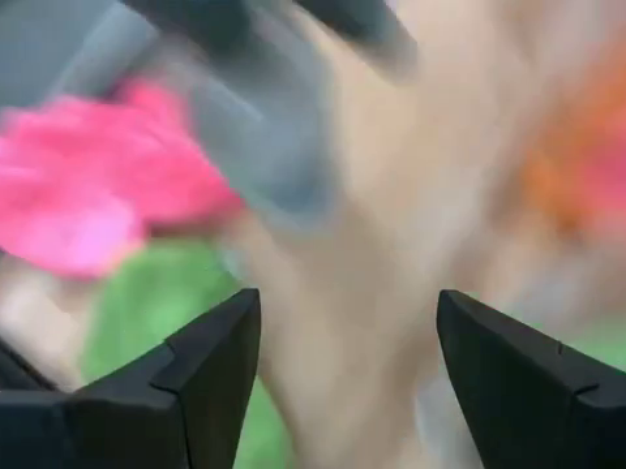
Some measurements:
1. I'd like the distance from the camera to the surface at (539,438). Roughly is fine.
0.07 metres.
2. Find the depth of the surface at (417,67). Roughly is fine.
0.37 metres.
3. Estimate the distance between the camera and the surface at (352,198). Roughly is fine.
0.36 metres.
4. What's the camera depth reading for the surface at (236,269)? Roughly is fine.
0.36 metres.
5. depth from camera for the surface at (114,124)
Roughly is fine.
0.37 metres.
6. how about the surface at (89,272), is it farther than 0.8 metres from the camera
No.
